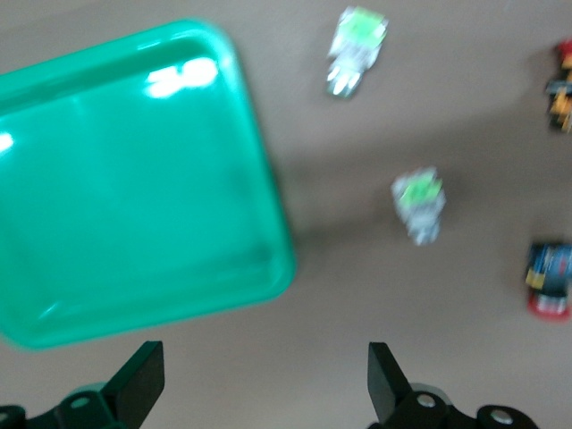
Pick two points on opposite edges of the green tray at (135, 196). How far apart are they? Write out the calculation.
Actual span ≈ 27.5 cm
Edge pixels: (94, 47), (154, 325)
Span in pixels = sqrt((154 - 94)^2 + (325 - 47)^2) = 284 px
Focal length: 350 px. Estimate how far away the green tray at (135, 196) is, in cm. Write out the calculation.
Depth = focal length * actual span / span in pixels = 350 * 27.5 / 284 = 33.9 cm
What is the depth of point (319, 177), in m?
0.34
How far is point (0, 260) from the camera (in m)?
0.37
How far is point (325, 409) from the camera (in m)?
0.44
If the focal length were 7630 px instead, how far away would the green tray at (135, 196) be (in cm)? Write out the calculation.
Depth = focal length * actual span / span in pixels = 7630 * 27.5 / 284 = 738.8 cm
